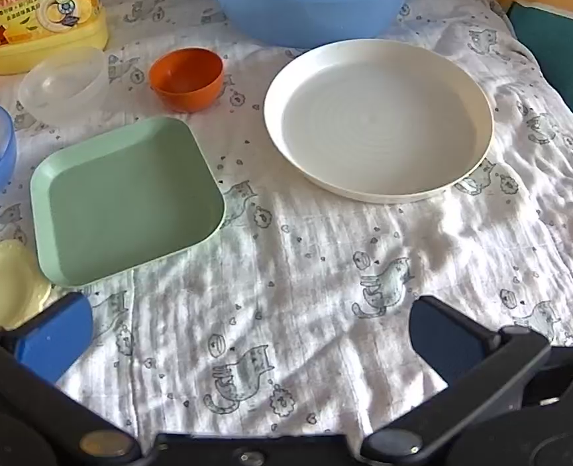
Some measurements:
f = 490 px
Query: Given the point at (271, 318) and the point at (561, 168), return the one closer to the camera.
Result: The point at (271, 318).
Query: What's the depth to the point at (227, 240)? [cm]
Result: It's about 34.3 cm away.
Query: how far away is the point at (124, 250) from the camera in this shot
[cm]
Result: Depth: 34.0 cm.
